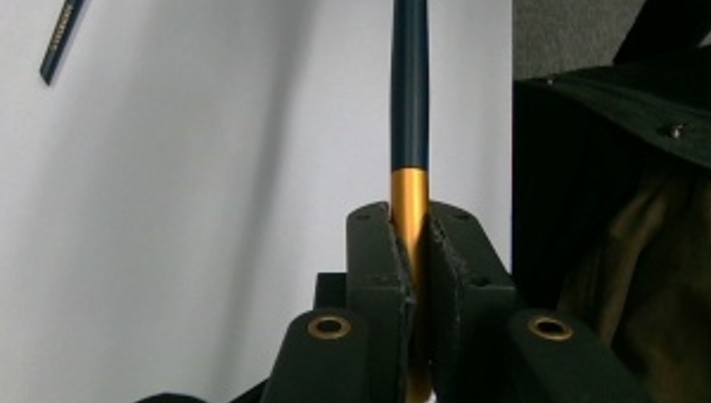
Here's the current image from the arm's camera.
Which one is closer up, the surface at (565, 112) or the surface at (508, 117)? Return JSON.
Answer: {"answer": "surface at (508, 117)"}
how far between the surface at (342, 250) and the surface at (565, 112)
Answer in inches. Return JSON.
Answer: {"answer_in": 9.1}
does the surface at (164, 304) sit closer to the lens than the surface at (325, 347) does
Return JSON.
Answer: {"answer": false}
How much distance separates the camera from the surface at (342, 250), in inches? Return JSON.
Answer: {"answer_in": 8.4}
From the camera, how far is the surface at (41, 238), in inches? Return JSON.
Answer: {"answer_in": 8.1}
Work out how far the surface at (674, 285) is from the camera's viewpoint. Answer in inches. Return JSON.
Answer: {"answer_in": 10.6}
